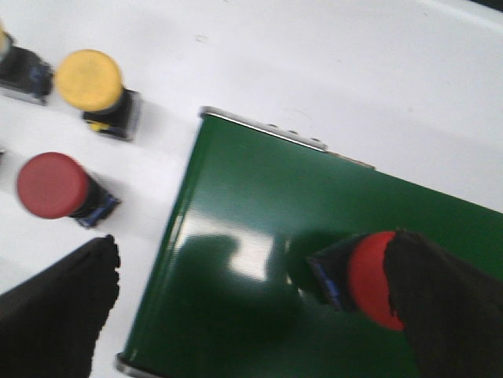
Can the hand, opened 5 cm, get around the yellow button located at (88,80)?
(a) Yes
(b) No
Answer:
(a) Yes
